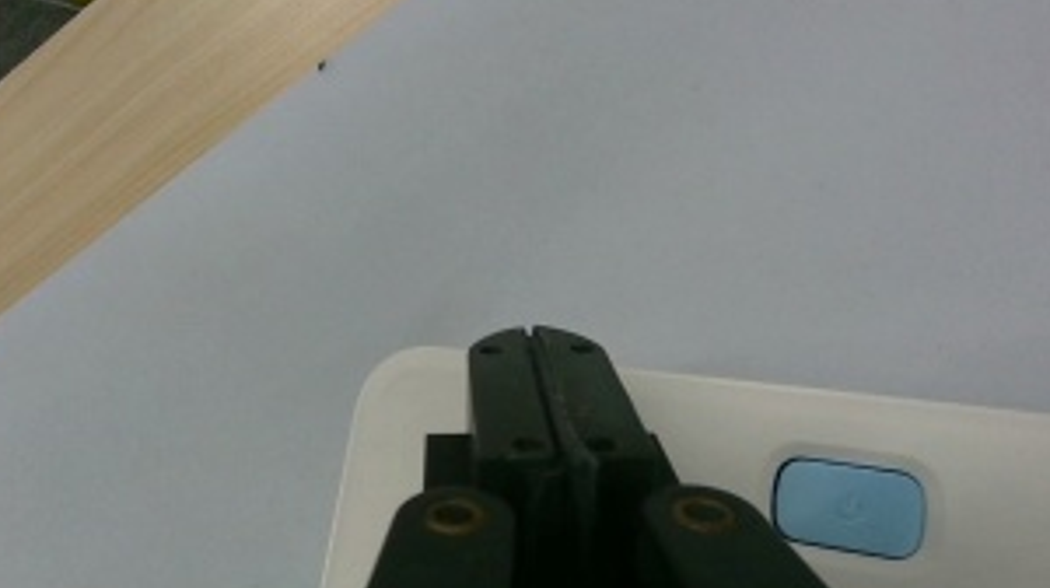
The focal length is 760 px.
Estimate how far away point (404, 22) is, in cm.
17.8
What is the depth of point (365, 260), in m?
0.166
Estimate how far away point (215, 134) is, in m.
0.216
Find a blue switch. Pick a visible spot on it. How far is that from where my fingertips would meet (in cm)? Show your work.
Where the fingertips would meet: at (533, 390), depth: about 11.4 cm
Blue switch: at (848, 505), depth: about 9.9 cm
Forward = object depth - fingertip depth = 9.9 - 11.4 = -1.5 cm
Right of the fingertips: about 4.0 cm
Down from the fingertips: about 1.4 cm
Distance = sqrt(forward^2 + right^2 + down^2) = sqrt((-1.5)^2 + 4.0^2 + 1.4^2) = 4.5 cm
